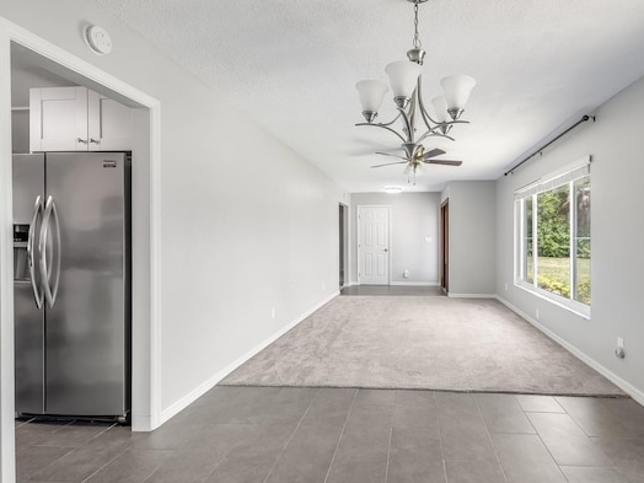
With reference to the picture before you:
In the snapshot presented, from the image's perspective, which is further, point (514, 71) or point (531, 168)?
point (531, 168)

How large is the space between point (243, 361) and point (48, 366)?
1612 mm

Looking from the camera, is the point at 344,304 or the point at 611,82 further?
the point at 344,304

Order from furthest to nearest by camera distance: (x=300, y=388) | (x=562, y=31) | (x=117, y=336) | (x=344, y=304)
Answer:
(x=344, y=304)
(x=300, y=388)
(x=117, y=336)
(x=562, y=31)

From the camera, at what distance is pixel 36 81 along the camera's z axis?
10.4 ft

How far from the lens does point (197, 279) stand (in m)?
3.19

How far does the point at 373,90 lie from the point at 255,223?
2.38 meters

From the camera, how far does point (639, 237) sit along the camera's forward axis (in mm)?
2957

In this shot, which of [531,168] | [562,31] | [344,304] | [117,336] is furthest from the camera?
[344,304]

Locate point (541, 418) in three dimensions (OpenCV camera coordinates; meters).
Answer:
(1.46, 1.18, 2.66)

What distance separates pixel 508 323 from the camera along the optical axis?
563 centimetres

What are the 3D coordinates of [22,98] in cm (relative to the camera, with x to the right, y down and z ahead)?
(-245, -117, 356)

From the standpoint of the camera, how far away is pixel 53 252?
2.76m

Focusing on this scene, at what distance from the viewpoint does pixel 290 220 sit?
5527 millimetres

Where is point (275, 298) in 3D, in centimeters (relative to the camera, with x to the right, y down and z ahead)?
(-54, 68, 499)

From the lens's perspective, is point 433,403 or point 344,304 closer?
point 433,403

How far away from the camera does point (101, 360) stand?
2.79m

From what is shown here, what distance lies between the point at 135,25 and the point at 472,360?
3784mm

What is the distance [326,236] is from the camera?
7.69 meters

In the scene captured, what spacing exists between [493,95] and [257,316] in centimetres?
309

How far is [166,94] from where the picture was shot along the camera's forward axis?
2845mm

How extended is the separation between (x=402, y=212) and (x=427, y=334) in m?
5.72

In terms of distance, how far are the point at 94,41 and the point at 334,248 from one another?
6.55 metres
